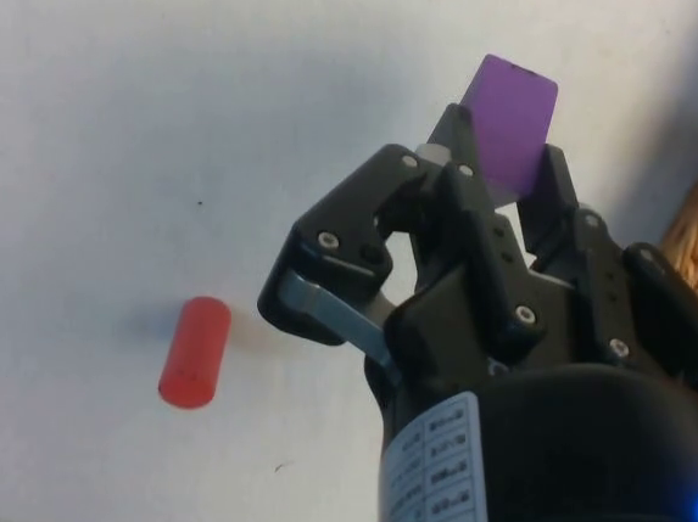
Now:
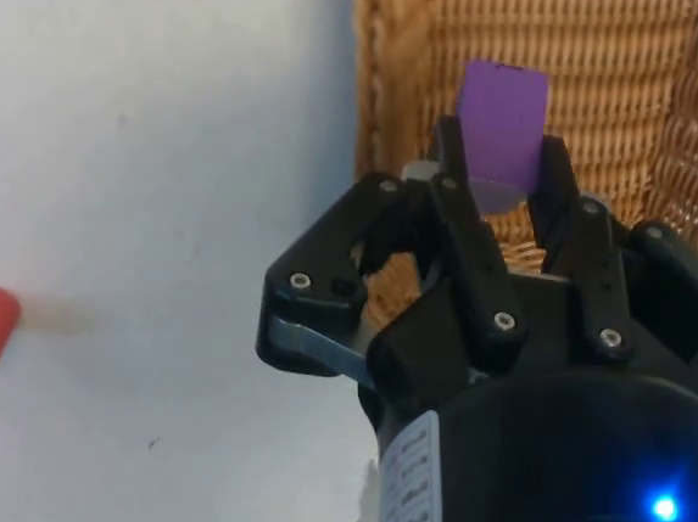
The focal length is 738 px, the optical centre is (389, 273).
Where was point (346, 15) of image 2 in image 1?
[665, 139]
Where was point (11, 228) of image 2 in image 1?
[265, 249]
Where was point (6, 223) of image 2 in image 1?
[262, 244]
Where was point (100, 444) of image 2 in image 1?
[231, 458]
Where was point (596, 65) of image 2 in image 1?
out of view
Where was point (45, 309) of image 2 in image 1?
[253, 327]
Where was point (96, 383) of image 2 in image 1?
[260, 403]
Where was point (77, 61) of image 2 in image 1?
[410, 122]
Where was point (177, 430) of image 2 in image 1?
[310, 459]
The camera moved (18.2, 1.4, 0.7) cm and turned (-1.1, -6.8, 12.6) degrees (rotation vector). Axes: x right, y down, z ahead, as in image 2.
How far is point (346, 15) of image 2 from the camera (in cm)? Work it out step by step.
Same point in image 1: (665, 139)
Lens distortion: small
Corrected for the turn = (665, 139) rotated by (1.1, 6.8, -12.6) degrees = (730, 47)
Shift in x = 730 - 346 = 384 px
Pixels from centre = 730 - 389 = 341 px
Depth = (focal length * move right - pixels from centre * move ahead) / shift = (738 * 18.2 - 341 * 0.7) / 384 = (13431.6 - 238.7) / 384 = 13192.9 / 384 = 34.4 cm
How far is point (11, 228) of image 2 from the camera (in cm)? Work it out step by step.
Same point in image 1: (265, 249)
Lens distortion: small
Corrected for the turn = (265, 249) rotated by (1.1, 6.8, -12.6) degrees = (349, 253)
Shift in x = 349 - 11 = 338 px
Pixels from centre = 349 - 389 = -40 px
Depth = (focal length * move right - pixels from centre * move ahead) / shift = (738 * 18.2 - (-40) * 0.7) / 338 = (13431.6 - (-28)) / 338 = 13459.6 / 338 = 39.8 cm
